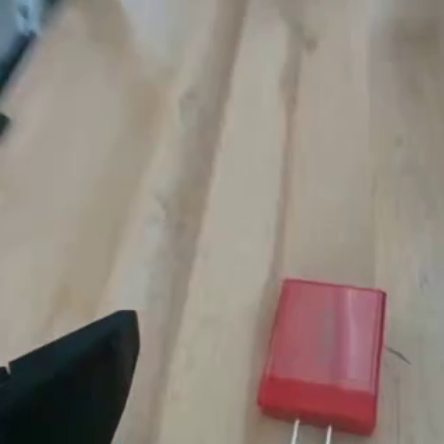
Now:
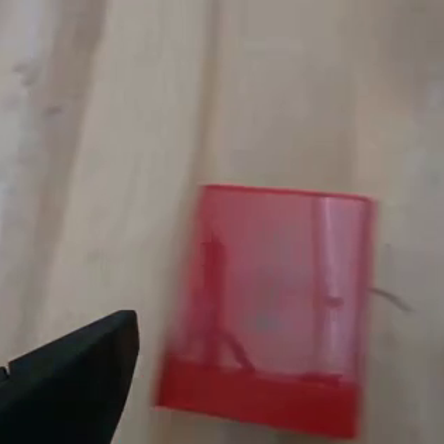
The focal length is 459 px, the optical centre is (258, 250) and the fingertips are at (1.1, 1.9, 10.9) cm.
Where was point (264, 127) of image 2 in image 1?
[318, 244]
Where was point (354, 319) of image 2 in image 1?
[375, 359]
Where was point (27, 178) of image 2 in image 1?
[163, 267]
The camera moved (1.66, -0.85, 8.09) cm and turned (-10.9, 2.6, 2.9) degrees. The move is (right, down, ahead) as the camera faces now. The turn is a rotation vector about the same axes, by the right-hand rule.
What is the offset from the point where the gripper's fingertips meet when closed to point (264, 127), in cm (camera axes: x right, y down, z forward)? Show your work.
Same point in image 1: (318, 244)
Lens distortion: small
With the camera's turn undone = (318, 244) rotated by (10.9, -2.6, -2.9) degrees = (295, 153)
Disparity in x = 295 − 264 = 31 px
Pixels from centre = 295 − 258 = 37 px
Depth = (focal length × move right − pixels from centre × move ahead) ÷ disparity = (459 × 1.66 − 37 × 8.09) ÷ 31 = (761.94 − 299.33) ÷ 31 = 462.61 ÷ 31 = 14.9 cm
Right of the camera = (x − centre x) × depth ÷ focal length = (264 − 258) × 14.9 ÷ 459 = 0.2 cm
Down from the camera = (y − centre y) × depth ÷ focal length = (127 − 250) × 14.9 ÷ 459 = -4.0 cm
From the fingertips = (right, down, depth) − fingertips = (0.2, -4.0, 14.9) − (1.1, 1.9, 10.9) = (-0.9, -5.9, 4.0) cm
Between the fingers? no
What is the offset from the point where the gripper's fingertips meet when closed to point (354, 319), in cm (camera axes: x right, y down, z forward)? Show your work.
Same point in image 1: (375, 359)
Lens distortion: small
With the camera's turn undone = (375, 359) rotated by (10.9, -2.6, -2.9) degrees = (353, 264)
Disparity in y = 264 − 319 = -55 px
Pixels from centre = 264 − 250 = 14 px
Depth = (focal length × move down − pixels from centre × move ahead) ÷ disparity = (459 × (-0.85) − 14 × 8.09) ÷ (-55) = (-390.15 − 113.26) ÷ (-55) = -503.41 ÷ (-55) = 9.2 cm
Right of the camera = (x − centre x) × depth ÷ focal length = (354 − 258) × 9.2 ÷ 459 = 1.9 cm
Down from the camera = (y − centre y) × depth ÷ focal length = (319 − 250) × 9.2 ÷ 459 = 1.4 cm
From the fingertips = (right, down, depth) − fingertips = (1.9, 1.4, 9.2) − (1.1, 1.9, 10.9) = (0.8, -0.5, -1.7) cm
Between the fingers? maybe
